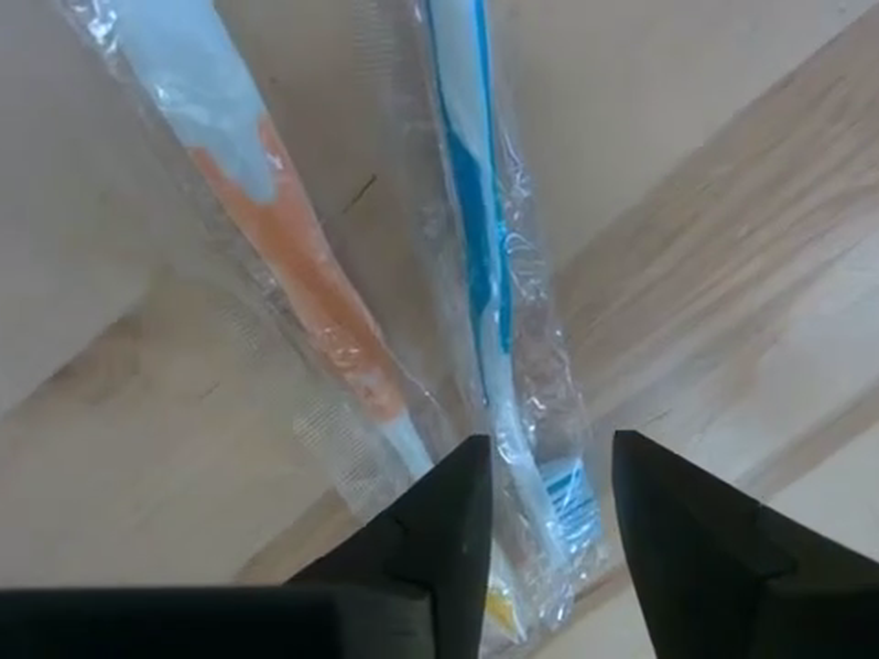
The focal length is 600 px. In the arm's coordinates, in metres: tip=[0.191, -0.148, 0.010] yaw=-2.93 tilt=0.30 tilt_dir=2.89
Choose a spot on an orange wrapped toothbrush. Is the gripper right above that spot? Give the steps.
Orange wrapped toothbrush: at (288, 275)
Spot straight below the gripper: (522, 379)
Error right in the picture: about -0.043 m
Error up in the picture: about 0.029 m
Picture right, in the arm's axes = (cos(yaw), sin(yaw)) = (cos(-2.93), sin(-2.93)) = (-0.978, -0.210)
Picture up, in the arm's axes = (-sin(yaw), cos(yaw)) = (0.210, -0.978)
Move = error right * picture right + error up * picture up = -0.043 * (-0.978, -0.210) + 0.029 * (0.210, -0.978) = (0.048, -0.019) m
Target = tip + move = (0.191, -0.148) + (0.048, -0.019) = (0.239, -0.167) m
Distance to move = sqrt(0.048^2 + (-0.019)^2) = 0.052 m
Lined up (within 0.02 m)? 0.052 >= 0.02, so no
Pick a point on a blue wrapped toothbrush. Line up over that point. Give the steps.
Blue wrapped toothbrush: at (480, 275)
Spot straight below the gripper: (522, 379)
Error right in the picture: about -0.010 m
Error up in the picture: about 0.027 m
Picture right, in the arm's axes = (cos(yaw), sin(yaw)) = (cos(-2.93), sin(-2.93)) = (-0.978, -0.210)
Picture up, in the arm's axes = (-sin(yaw), cos(yaw)) = (0.210, -0.978)
Move = error right * picture right + error up * picture up = -0.010 * (-0.978, -0.210) + 0.027 * (0.210, -0.978) = (0.015, -0.024) m
Target = tip + move = (0.191, -0.148) + (0.015, -0.024) = (0.206, -0.172) m
Distance to move = sqrt(0.015^2 + (-0.024)^2) = 0.028 m
Already lined up (within 0.02 m)? 0.028 >= 0.02, so no
